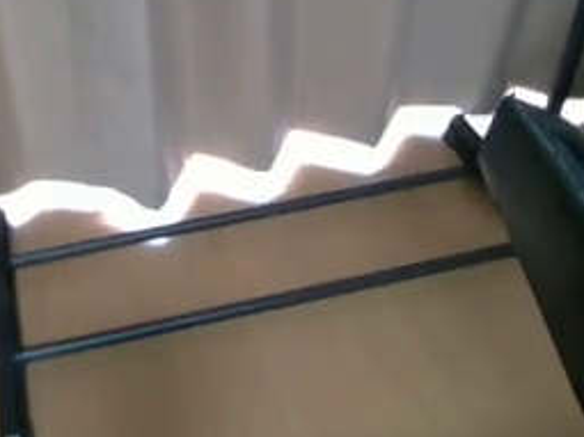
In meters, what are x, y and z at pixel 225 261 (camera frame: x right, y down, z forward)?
(-0.097, 0.059, 1.073)

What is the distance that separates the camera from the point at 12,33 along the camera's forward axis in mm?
932

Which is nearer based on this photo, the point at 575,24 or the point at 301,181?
the point at 575,24

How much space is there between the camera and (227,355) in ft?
3.165

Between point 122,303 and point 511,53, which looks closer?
point 122,303

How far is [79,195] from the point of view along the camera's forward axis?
112.5 cm

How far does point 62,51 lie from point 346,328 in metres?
0.521

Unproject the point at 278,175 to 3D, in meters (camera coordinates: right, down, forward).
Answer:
(-0.025, -0.071, 1.188)

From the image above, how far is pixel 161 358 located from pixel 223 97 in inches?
15.01

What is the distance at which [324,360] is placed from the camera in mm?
972

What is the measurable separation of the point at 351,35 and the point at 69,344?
22.62 inches

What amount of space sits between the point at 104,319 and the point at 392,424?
0.382 meters

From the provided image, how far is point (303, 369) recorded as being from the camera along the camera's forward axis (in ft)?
3.153

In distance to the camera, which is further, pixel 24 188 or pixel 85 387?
pixel 24 188

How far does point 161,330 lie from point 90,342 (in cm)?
9.3

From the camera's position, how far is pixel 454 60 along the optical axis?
1182 mm

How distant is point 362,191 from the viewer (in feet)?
3.864

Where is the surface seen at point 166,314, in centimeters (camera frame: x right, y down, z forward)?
(-17.0, 12.7, 100.2)

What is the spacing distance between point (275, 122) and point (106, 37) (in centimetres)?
31.1

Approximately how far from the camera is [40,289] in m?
1.015

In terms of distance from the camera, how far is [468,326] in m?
1.027
